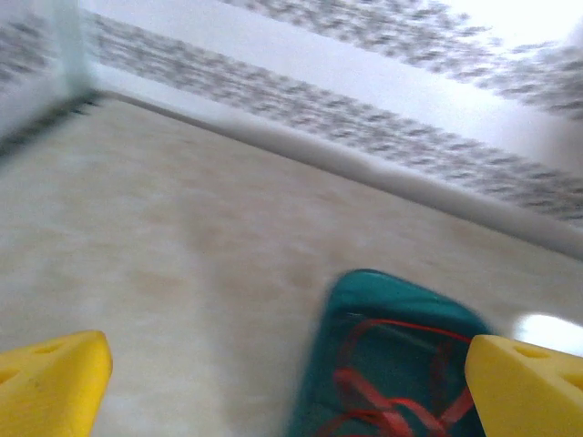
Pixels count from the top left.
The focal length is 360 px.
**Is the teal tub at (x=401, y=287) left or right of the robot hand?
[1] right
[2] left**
[1]

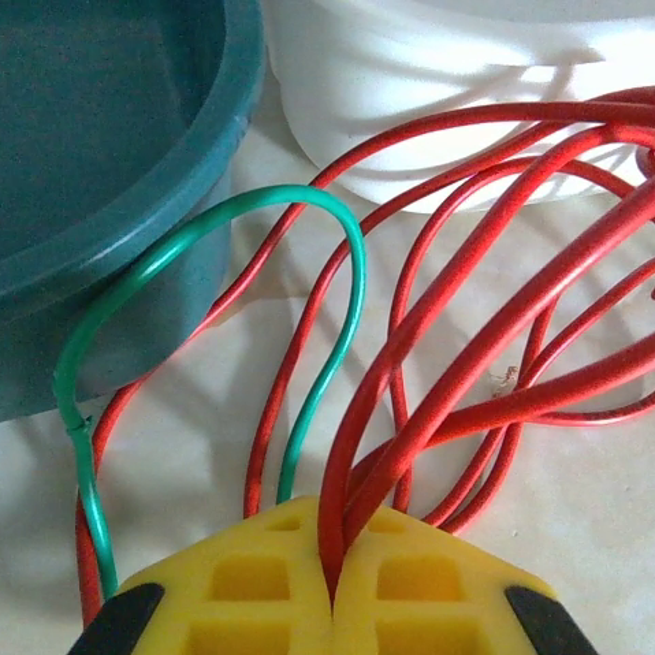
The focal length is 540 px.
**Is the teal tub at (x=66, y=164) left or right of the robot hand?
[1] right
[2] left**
[2]

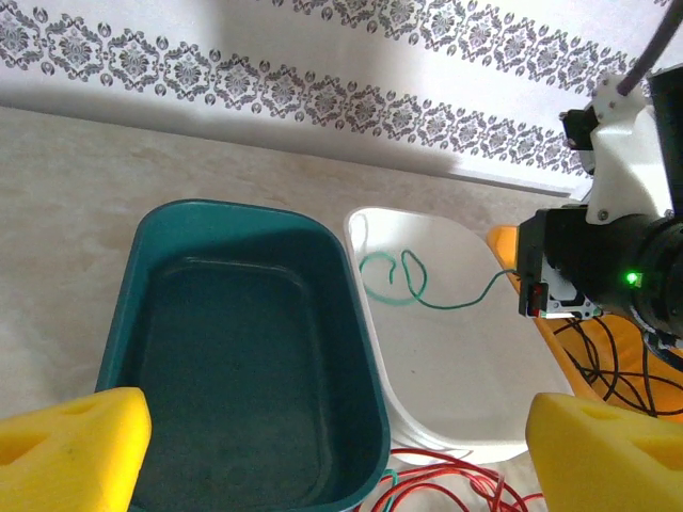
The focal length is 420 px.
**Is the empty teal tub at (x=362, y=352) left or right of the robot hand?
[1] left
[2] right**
[2]

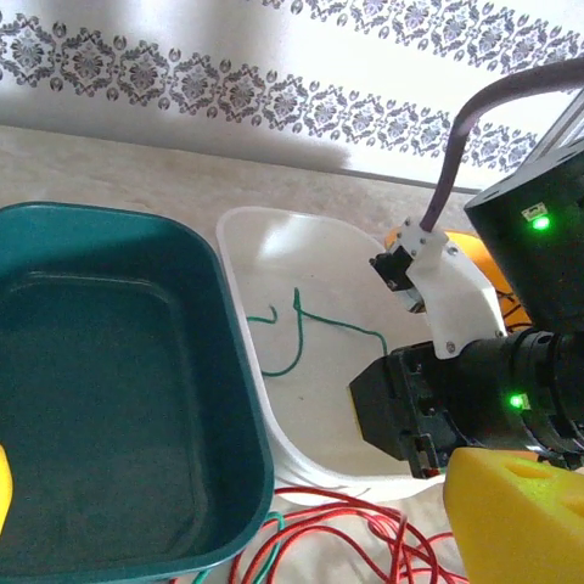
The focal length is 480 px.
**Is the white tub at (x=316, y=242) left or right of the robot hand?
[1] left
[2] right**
[2]

